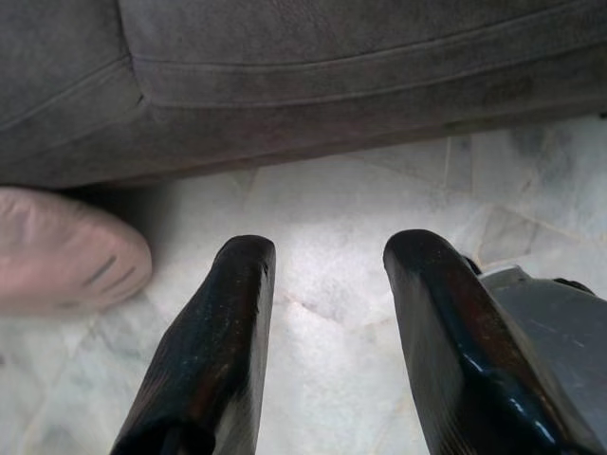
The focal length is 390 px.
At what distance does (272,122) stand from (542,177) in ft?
1.53

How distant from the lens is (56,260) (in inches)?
21.16

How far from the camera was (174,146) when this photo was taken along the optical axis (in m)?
0.40

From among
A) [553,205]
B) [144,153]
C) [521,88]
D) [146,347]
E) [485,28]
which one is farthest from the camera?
[146,347]

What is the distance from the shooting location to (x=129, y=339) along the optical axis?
0.76 metres

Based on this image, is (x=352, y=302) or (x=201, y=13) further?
(x=352, y=302)

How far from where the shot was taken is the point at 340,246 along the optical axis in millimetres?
660

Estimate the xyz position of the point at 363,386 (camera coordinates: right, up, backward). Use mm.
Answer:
(95, -260, -629)

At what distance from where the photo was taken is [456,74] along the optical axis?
0.969ft

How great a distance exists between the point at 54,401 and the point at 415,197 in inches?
33.14

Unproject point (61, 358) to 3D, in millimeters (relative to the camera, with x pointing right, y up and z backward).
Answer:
(-516, -275, -804)

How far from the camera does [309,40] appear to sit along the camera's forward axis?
280 mm

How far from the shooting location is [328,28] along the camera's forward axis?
0.27 metres

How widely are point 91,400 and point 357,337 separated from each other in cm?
56.7

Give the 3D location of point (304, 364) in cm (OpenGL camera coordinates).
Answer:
(-0.2, -23.4, -65.8)

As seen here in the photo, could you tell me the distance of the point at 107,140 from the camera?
38.3cm

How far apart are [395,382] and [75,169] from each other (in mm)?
549

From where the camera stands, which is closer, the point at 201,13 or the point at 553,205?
the point at 201,13

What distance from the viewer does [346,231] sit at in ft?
2.17

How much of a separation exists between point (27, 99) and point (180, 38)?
0.16m

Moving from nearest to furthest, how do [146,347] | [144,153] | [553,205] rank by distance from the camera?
[144,153]
[553,205]
[146,347]

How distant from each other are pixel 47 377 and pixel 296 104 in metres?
0.84

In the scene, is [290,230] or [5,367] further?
[5,367]
